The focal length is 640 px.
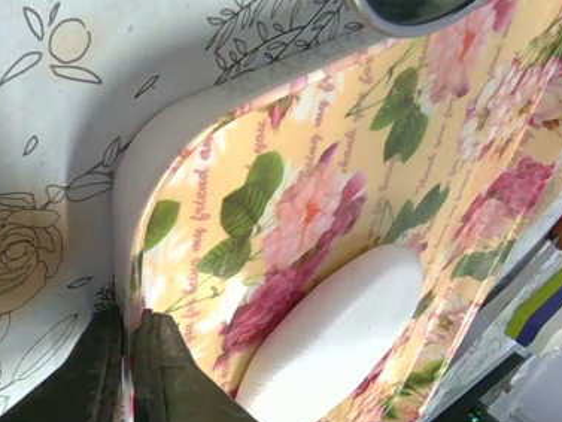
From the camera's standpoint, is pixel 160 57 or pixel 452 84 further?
pixel 452 84

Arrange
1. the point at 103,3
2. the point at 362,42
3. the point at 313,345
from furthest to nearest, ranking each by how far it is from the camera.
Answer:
the point at 313,345
the point at 362,42
the point at 103,3

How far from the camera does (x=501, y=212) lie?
30.8 cm

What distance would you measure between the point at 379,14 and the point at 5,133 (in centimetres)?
6.0

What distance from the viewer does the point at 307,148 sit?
165 millimetres

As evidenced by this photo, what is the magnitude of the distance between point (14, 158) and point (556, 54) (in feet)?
0.72

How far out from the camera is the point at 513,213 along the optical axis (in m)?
0.31

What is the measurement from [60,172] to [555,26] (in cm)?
19.5

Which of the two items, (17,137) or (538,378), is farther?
(538,378)

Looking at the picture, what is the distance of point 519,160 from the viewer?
0.29 meters

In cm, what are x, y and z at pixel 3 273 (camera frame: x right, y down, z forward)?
(-5.3, 1.2, 11.5)

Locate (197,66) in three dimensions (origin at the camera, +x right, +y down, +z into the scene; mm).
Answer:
(-16, -28, 125)

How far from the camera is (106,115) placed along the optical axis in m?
0.11

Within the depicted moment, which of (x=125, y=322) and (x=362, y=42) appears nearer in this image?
(x=125, y=322)

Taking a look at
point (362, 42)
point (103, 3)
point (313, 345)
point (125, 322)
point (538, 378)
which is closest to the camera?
point (103, 3)

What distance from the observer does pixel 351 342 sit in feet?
0.74

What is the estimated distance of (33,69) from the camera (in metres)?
0.10

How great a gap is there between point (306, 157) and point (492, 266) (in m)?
0.18

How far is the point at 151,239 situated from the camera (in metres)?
0.14

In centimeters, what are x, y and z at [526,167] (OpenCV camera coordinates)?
(10.0, -1.8, 29.6)

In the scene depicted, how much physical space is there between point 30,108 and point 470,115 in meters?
0.17

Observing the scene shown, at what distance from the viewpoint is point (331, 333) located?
0.687 feet

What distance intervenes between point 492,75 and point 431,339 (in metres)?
0.17
